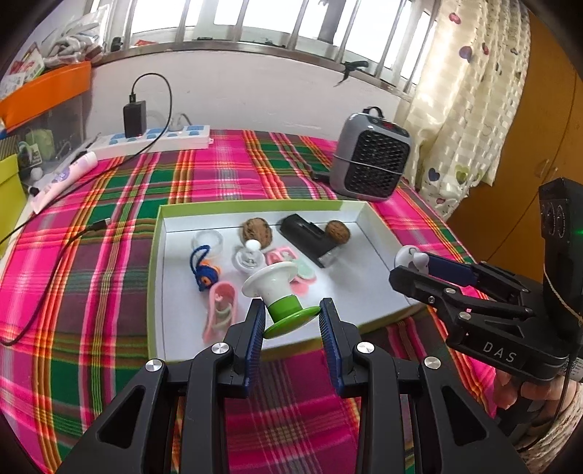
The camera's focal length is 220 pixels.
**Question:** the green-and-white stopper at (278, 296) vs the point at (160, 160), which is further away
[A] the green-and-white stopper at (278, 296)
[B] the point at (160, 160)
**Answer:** B

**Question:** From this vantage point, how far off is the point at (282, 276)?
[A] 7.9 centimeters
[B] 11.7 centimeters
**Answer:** B

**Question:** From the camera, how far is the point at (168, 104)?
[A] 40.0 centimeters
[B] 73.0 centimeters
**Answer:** A

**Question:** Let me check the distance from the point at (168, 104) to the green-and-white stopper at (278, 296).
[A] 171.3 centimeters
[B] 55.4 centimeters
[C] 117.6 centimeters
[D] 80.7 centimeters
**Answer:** B

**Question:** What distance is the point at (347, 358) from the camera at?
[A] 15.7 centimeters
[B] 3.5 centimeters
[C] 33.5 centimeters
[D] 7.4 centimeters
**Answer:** D

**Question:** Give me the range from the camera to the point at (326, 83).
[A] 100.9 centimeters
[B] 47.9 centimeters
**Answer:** B

